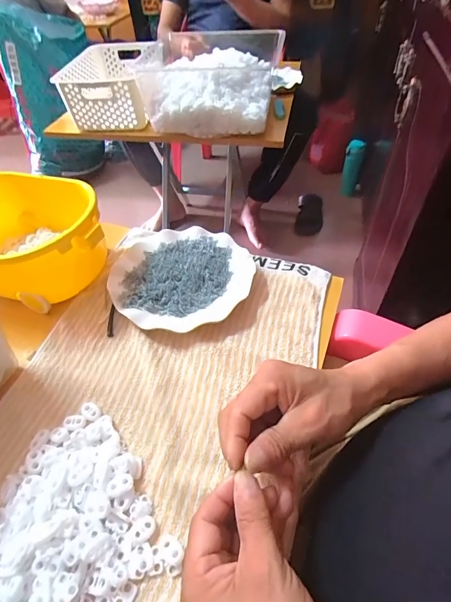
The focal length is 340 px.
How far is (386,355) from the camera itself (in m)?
0.32

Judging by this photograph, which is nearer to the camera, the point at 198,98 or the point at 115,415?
the point at 115,415

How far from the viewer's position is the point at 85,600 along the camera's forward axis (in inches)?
10.01

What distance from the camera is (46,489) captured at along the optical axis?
0.29 metres

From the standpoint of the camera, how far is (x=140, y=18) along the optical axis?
5.320ft

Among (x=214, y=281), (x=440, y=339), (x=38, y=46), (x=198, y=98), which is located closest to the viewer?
(x=440, y=339)

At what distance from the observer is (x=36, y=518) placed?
0.890ft

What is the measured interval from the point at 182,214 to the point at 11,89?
0.82 metres

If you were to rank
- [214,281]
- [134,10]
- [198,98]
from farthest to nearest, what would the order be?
[134,10] > [198,98] > [214,281]

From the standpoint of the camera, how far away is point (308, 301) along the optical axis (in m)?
0.44

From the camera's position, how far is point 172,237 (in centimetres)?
50.9

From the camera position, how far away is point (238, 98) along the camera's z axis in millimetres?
729

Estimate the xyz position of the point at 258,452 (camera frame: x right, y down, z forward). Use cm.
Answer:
(2.4, 11.1, 25.2)

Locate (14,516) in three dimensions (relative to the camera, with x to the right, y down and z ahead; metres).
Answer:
(-0.168, 0.172, 0.274)

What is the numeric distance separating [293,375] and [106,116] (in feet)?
2.59

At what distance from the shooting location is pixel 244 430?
0.26 metres

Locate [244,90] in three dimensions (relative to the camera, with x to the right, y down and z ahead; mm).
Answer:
(42, -456, 743)

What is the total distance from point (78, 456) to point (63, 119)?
819 mm

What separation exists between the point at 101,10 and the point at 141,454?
2365 mm

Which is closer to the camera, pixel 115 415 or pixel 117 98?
pixel 115 415

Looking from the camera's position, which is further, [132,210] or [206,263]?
[132,210]

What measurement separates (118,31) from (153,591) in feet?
7.96

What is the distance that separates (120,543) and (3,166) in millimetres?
2494
